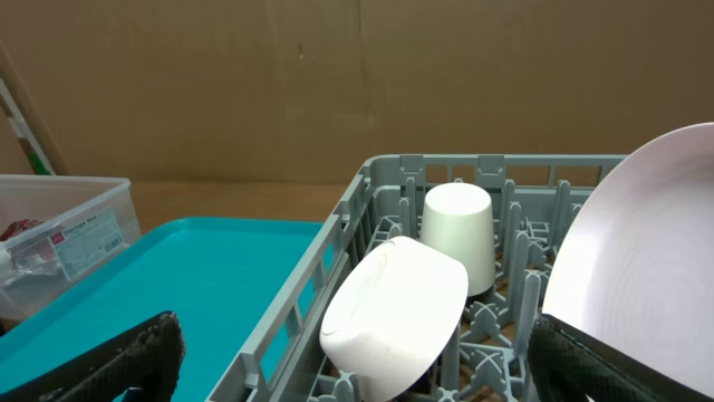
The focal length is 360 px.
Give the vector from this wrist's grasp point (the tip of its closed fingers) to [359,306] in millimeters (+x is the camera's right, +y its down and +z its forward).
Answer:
(4, 33, 135)

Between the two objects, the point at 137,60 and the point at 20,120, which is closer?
the point at 137,60

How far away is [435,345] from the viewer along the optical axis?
206mm

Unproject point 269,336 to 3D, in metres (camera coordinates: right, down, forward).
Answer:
(-0.050, 0.081, 0.214)

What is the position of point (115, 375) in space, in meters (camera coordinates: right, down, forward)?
(-0.046, 0.034, 0.069)

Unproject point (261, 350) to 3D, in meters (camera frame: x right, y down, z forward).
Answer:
(-0.053, 0.086, 0.206)

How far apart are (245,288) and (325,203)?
0.715 ft

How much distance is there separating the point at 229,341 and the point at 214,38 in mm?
491

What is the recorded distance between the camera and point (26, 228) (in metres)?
0.418

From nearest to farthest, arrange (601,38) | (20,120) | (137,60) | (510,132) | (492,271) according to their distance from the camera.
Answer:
1. (492,271)
2. (601,38)
3. (510,132)
4. (137,60)
5. (20,120)

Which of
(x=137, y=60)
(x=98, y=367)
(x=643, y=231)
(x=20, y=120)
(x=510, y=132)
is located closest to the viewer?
(x=98, y=367)

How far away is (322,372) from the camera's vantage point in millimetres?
283

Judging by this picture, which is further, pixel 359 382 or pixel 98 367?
pixel 359 382

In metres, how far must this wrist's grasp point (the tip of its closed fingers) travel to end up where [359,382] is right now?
0.146

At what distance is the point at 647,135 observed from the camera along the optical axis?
50.4 centimetres

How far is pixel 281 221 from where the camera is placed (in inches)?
20.15

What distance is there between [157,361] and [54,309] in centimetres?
42.2

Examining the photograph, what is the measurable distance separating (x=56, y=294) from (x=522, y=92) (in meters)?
0.644

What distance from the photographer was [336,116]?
23.89 inches

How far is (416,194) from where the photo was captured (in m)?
0.473

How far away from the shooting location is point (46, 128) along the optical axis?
2.688ft

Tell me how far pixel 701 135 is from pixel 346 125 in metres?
0.481

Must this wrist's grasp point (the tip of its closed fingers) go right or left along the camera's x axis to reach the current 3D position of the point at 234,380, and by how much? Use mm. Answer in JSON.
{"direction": "left", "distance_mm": 64}

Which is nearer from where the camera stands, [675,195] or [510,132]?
[675,195]

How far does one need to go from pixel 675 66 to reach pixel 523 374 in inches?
18.14

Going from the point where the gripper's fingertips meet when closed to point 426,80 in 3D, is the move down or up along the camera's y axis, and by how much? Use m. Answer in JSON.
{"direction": "up", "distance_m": 0.213}

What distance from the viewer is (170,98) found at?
679 millimetres
